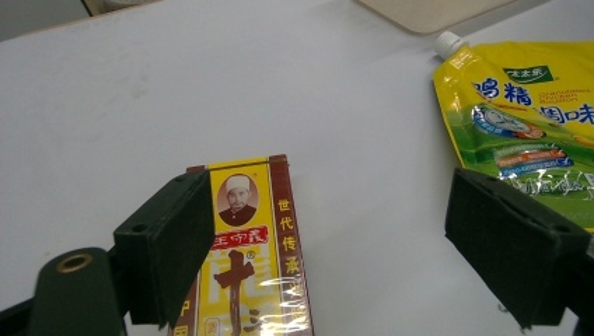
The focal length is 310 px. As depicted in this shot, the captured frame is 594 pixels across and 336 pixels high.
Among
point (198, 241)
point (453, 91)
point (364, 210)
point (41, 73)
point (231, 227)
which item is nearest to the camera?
point (198, 241)

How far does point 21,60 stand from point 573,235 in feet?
1.42

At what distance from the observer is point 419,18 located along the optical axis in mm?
290

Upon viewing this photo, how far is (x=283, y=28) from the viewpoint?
32.3cm

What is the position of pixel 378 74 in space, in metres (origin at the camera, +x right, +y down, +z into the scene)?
(0.070, -0.081, 0.263)

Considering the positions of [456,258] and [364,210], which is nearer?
[456,258]

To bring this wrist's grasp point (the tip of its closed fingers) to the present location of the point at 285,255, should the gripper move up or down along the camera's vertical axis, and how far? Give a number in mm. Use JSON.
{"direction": "down", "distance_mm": 33}

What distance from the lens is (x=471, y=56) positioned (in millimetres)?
247

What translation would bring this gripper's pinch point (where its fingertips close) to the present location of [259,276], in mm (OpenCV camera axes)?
(-26, 41, 21)

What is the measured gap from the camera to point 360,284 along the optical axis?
0.503ft

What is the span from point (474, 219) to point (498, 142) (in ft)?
0.39

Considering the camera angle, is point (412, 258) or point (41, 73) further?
point (41, 73)

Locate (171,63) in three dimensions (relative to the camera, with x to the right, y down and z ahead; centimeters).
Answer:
(-12.1, -10.0, 29.1)

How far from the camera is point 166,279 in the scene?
0.221ft

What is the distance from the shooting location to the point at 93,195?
0.20 m

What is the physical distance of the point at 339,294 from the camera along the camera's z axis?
15.1cm

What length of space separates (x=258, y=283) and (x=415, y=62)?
0.24 metres

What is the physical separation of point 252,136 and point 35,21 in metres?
1.33

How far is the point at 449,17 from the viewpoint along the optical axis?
0.951ft

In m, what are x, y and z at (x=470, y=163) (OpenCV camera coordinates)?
(0.097, -0.003, 0.171)

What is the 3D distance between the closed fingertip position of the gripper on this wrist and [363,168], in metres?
0.09

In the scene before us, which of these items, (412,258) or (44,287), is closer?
(44,287)

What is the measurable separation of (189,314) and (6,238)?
141 mm

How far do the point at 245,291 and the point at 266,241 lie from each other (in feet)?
0.08

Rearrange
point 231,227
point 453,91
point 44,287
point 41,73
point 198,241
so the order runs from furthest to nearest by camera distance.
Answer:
point 41,73
point 453,91
point 231,227
point 198,241
point 44,287

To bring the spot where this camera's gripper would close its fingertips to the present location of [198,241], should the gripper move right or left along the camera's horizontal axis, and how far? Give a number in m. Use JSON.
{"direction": "left", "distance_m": 0.037}

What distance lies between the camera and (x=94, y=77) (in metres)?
0.28
